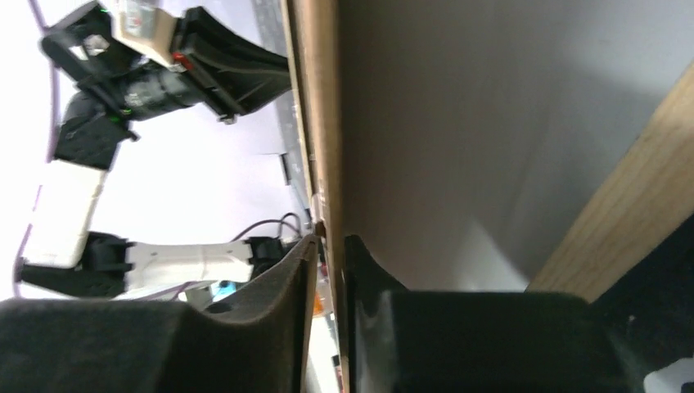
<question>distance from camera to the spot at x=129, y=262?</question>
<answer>~54.9 centimeters</answer>
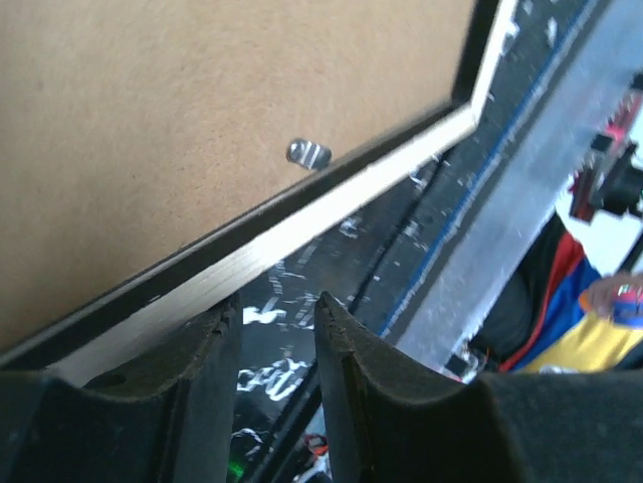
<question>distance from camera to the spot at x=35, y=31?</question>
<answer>~8.0 centimeters</answer>
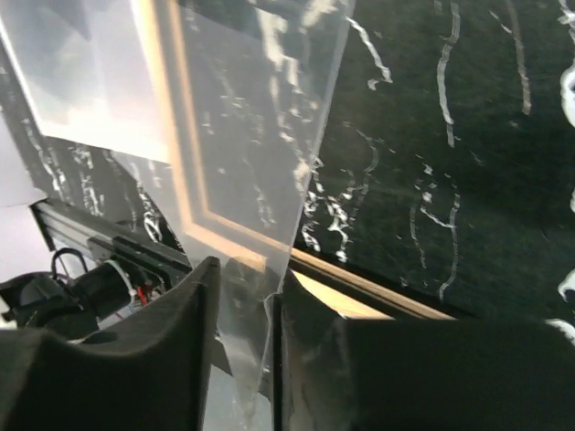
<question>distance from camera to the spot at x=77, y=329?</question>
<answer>~42.4 centimeters</answer>
